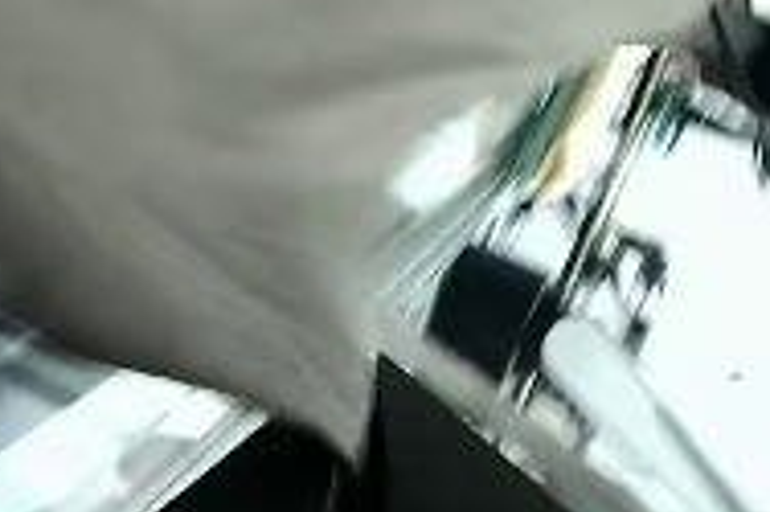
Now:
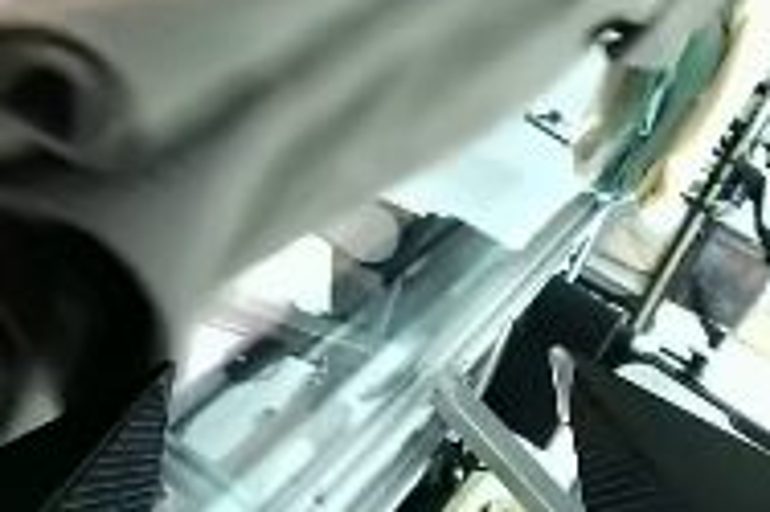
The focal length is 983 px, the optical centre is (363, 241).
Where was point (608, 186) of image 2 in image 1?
[505, 178]
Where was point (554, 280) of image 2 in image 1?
[474, 243]
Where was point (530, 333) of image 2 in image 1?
[457, 294]
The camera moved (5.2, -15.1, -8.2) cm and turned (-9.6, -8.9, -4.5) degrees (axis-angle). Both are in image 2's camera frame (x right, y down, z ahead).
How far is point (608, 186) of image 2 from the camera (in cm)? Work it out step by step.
In image 1: (505, 178)
Lens distortion: small
With the camera's turn undone = (505, 178) rotated by (9.6, 8.9, 4.5) degrees = (683, 22)
Disparity in y = 22 - 186 = -164 px
Pixels from centre = 22 - 241 = -219 px
Depth = (focal length × move down - pixels from centre × move ahead) / disparity = (983 × (-15.1) - (-219) × (-8.2)) / (-164) = (-14843.3 - 1795.8) / (-164) = -16639.1 / (-164) = 101.5 cm
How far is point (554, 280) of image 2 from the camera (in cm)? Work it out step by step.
In image 1: (474, 243)
Lens distortion: small
With the camera's turn undone = (474, 243) rotated by (9.6, 8.9, 4.5) degrees = (642, 89)
Disparity in y = 89 - 280 = -191 px
Pixels from centre = 89 - 241 = -152 px
Depth = (focal length × move down - pixels from centre × move ahead) / disparity = (983 × (-15.1) - (-152) × (-8.2)) / (-191) = (-14843.3 - 1246.4) / (-191) = -16089.7 / (-191) = 84.2 cm
